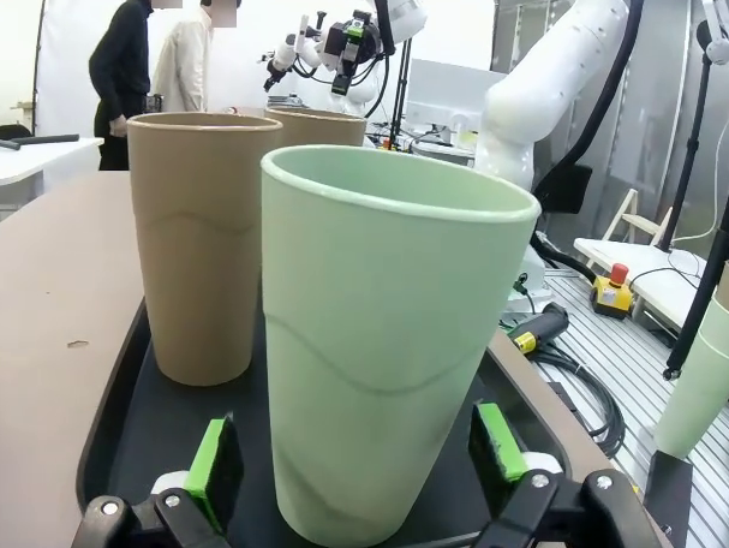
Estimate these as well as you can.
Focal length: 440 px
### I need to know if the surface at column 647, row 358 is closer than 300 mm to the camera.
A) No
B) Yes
A)

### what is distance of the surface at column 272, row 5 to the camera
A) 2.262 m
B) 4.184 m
A)

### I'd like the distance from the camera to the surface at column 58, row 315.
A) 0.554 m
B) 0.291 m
B)

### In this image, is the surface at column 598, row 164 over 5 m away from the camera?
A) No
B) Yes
A)

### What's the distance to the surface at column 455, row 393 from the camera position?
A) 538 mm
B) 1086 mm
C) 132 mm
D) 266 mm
C)

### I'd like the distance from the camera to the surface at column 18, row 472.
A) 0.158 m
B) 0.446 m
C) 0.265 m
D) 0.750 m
A)

